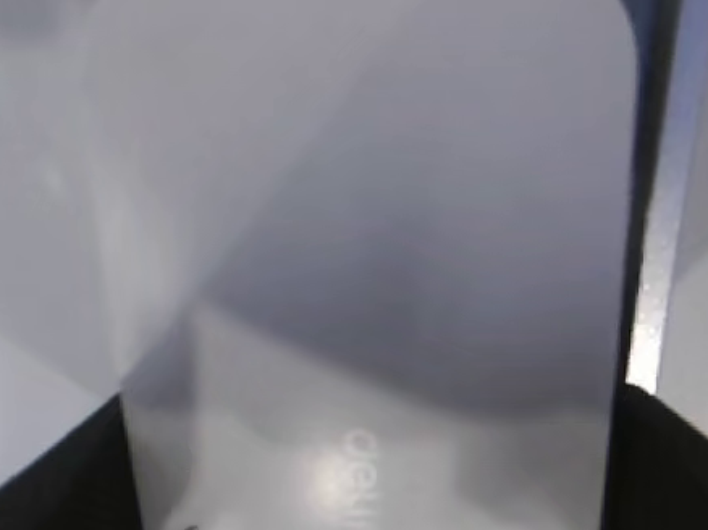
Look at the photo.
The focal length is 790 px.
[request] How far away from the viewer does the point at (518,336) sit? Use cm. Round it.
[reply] 10
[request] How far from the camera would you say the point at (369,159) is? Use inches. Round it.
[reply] 4
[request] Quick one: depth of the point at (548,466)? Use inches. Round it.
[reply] 4
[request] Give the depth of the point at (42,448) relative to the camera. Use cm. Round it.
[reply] 15
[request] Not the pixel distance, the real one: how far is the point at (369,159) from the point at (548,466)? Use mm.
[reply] 47
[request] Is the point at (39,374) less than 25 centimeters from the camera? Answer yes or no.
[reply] yes
